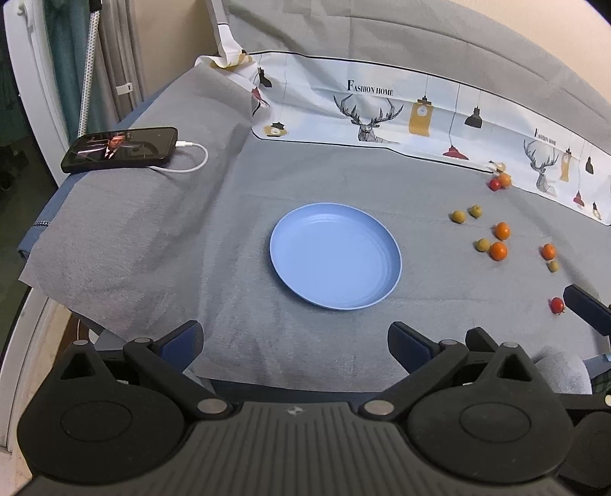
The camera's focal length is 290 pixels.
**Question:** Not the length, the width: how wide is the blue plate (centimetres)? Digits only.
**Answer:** 19.3

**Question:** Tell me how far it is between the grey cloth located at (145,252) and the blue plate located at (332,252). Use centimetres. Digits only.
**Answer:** 26.3

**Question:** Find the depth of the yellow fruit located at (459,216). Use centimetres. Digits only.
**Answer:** 49.3

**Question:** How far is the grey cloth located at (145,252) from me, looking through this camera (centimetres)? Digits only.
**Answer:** 26.8

